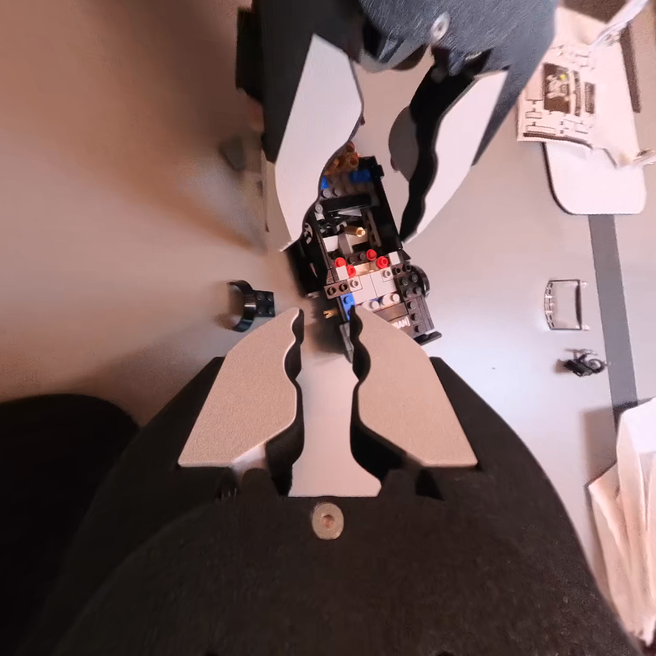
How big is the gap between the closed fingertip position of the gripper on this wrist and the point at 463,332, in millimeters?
139

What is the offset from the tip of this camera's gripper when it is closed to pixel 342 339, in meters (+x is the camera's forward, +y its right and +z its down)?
(0.031, 0.009, 0.016)

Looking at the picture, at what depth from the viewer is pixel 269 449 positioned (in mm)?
67

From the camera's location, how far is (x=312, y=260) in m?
0.166

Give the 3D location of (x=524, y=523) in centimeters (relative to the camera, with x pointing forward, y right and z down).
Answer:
(5.2, 3.8, 3.7)

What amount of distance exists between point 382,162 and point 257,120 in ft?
0.405

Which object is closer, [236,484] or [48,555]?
[236,484]

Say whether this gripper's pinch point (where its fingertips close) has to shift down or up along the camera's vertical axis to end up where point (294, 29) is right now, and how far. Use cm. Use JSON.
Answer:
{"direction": "up", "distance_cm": 8.0}

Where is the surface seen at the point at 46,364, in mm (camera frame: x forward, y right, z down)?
(134, -138, 18)

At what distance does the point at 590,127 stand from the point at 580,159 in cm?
2.7

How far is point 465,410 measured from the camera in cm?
7.5

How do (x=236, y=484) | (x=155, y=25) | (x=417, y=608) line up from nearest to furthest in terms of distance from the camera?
(x=417, y=608) < (x=236, y=484) < (x=155, y=25)

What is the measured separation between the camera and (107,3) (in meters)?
0.155

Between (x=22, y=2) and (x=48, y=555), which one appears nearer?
(x=48, y=555)

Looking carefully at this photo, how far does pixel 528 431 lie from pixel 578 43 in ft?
1.378

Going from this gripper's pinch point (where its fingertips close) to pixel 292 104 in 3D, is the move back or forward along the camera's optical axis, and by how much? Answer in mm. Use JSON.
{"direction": "back", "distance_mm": 48}

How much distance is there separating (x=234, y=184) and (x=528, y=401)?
293mm

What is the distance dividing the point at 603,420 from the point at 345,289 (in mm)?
316

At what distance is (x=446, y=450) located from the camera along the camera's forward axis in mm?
65

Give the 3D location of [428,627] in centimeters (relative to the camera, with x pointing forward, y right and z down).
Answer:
(3.8, 1.4, 4.2)

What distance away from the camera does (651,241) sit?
0.334 meters

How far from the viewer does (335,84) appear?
0.313ft

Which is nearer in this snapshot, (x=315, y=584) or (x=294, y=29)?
(x=315, y=584)

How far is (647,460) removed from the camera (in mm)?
275

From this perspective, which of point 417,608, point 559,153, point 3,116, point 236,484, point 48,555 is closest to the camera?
point 417,608

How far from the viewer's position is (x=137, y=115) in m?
0.156

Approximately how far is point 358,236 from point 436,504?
0.504 ft
